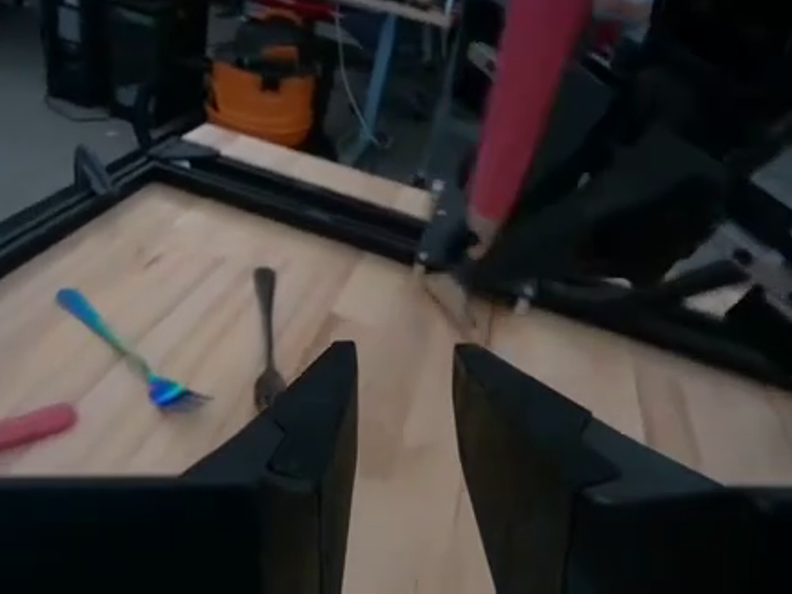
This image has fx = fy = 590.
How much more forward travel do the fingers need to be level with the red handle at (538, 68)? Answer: Approximately 5.1 cm
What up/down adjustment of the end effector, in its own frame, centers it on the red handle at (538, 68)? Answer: 5.3 cm up
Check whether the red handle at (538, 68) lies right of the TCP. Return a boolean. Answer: True
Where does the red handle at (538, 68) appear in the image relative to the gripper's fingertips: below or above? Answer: Above
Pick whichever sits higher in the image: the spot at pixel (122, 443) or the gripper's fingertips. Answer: The gripper's fingertips
